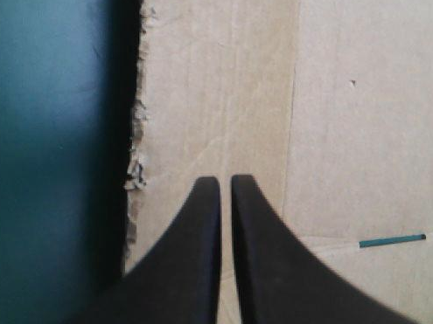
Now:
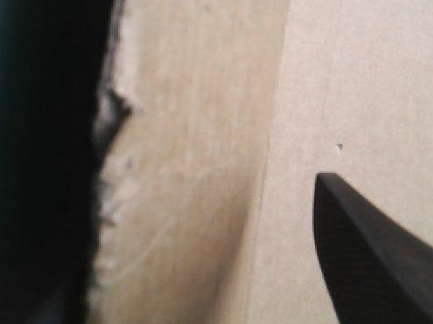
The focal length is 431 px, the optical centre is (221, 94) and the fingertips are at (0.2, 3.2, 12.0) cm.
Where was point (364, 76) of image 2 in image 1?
[368, 30]
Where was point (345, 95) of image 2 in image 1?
[354, 43]
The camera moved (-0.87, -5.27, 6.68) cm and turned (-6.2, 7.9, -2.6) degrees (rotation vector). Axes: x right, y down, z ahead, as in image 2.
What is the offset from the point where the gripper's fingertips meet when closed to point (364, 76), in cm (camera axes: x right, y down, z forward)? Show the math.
Same point in image 1: (368, 30)
Lens distortion: small
Without the rotation = (368, 30) rotated by (6.2, -7.9, 2.6) degrees = (310, -10)
Parallax in y = -10 - 76 = -86 px
Pixels from centre = -10 - 94 = -104 px
Depth = (focal length * move down - pixels from centre * move ahead) / parallax = (431 * (-5.27) - (-104) * 6.68) / (-86) = (-2271.37 - (-694.72)) / (-86) = -1576.65 / (-86) = 18.3 cm
Right of the camera = (x - centre x) * depth / focal length = (364 - 221) * 18.3 / 431 = 6.1 cm
Down from the camera = (y - centre y) * depth / focal length = (76 - 94) * 18.3 / 431 = -0.8 cm
From the fingertips = (right, down, depth) - fingertips = (6.1, -0.8, 18.3) - (0.2, 3.2, 12.0) = (5.9, -4.0, 6.3) cm
Between the fingers? no
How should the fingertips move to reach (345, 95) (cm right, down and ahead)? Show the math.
Same point in image 1: (354, 43)
Lens distortion: small
Without the rotation = (354, 43) rotated by (6.2, -7.9, 2.6) degrees = (296, 2)
Parallax in y = 2 - 95 = -93 px
Pixels from centre = 2 - 94 = -92 px
Depth = (focal length * move down - pixels from centre * move ahead) / parallax = (431 * (-5.27) - (-92) * 6.68) / (-93) = (-2271.37 - (-614.56)) / (-93) = -1656.81 / (-93) = 17.8 cm
Right of the camera = (x - centre x) * depth / focal length = (345 - 221) * 17.8 / 431 = 5.1 cm
Down from the camera = (y - centre y) * depth / focal length = (95 - 94) * 17.8 / 431 = 0.0 cm
From the fingertips = (right, down, depth) - fingertips = (5.1, 0.0, 17.8) - (0.2, 3.2, 12.0) = (4.9, -3.2, 5.8) cm
Between the fingers? no
